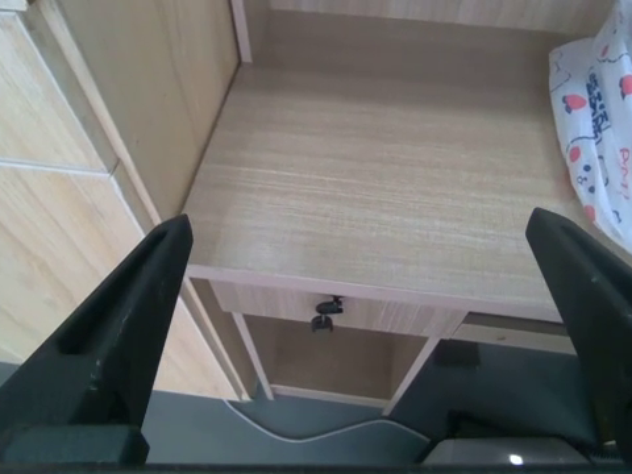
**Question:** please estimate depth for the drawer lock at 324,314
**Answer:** 453 mm

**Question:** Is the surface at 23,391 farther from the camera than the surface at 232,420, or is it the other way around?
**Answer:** the surface at 232,420

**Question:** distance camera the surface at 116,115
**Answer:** 312 mm

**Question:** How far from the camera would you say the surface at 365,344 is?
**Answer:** 967 mm

